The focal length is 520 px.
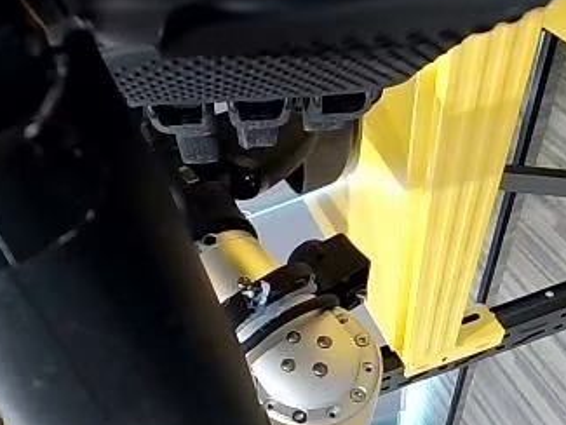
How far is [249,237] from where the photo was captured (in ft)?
1.007

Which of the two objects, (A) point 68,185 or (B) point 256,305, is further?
(B) point 256,305

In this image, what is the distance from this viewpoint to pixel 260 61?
75 millimetres

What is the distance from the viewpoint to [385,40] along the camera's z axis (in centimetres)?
7.3

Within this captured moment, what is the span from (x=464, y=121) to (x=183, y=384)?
31.1cm

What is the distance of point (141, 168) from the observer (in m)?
0.061

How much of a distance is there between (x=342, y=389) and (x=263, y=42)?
8.07 inches

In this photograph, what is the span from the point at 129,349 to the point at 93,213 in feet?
0.056

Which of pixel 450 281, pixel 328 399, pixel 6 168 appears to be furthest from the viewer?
pixel 450 281

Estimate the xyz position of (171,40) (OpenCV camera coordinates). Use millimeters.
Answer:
(-13, -20, 64)

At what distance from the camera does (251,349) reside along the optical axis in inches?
9.67

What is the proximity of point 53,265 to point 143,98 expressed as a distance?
3.9 centimetres

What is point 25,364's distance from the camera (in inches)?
2.22

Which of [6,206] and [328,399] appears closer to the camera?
[6,206]

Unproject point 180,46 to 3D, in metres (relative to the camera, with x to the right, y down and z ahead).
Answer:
(-0.013, -0.020, 0.066)

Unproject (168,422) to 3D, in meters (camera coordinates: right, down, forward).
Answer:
(-0.015, 0.027, 0.064)

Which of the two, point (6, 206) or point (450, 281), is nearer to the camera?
point (6, 206)

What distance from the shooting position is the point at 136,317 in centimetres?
5.9

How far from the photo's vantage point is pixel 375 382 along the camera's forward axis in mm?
250

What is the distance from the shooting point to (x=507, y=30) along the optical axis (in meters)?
0.308

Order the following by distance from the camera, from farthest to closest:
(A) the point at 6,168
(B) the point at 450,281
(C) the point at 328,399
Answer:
1. (B) the point at 450,281
2. (C) the point at 328,399
3. (A) the point at 6,168

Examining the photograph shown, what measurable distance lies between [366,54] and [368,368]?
20.2 cm

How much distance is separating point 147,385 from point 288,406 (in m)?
0.190
